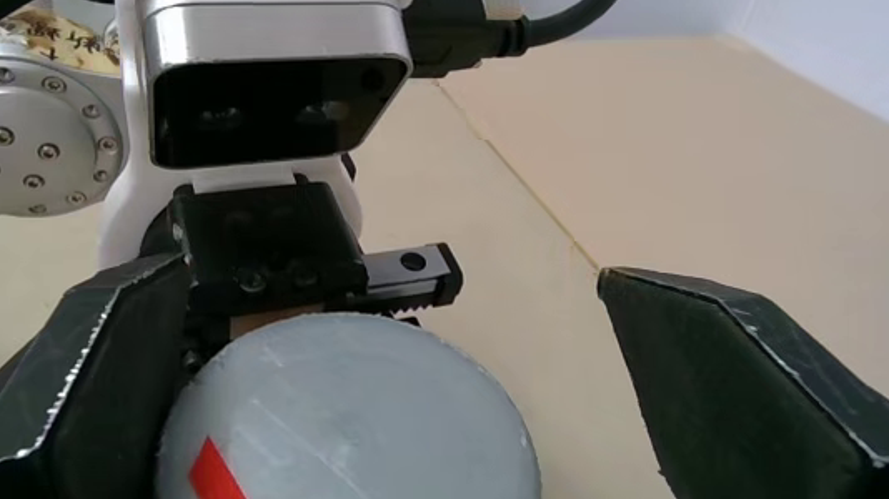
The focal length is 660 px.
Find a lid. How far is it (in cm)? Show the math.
Pixel: (352, 461)
Opposite edges: (172, 414), (540, 493)
Apparent size = sqrt((540 - 172)^2 + (493 - 414)^2) = 376 px
True size ≈ 4.6 cm
Depth = focal length * true size / apparent size = 660 * 4.6 / 376 = 8.1 cm
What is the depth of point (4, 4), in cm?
12.5
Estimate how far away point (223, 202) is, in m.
0.140
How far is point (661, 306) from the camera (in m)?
0.085
